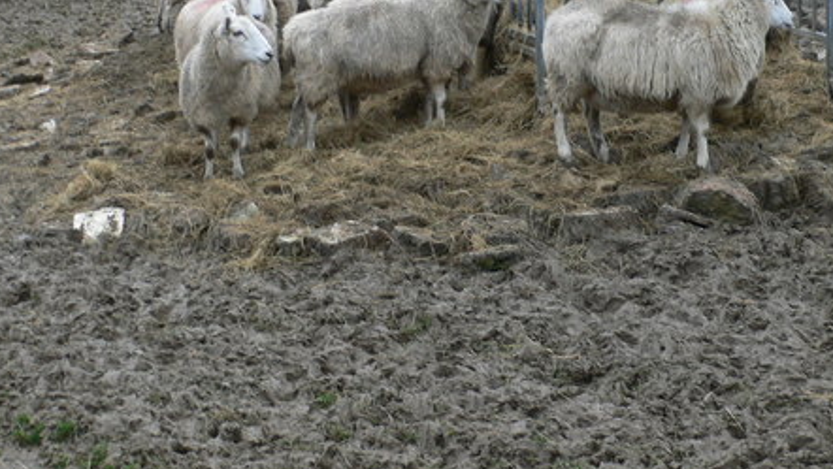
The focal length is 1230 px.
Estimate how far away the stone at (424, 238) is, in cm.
684.0
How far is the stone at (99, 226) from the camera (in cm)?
742.6
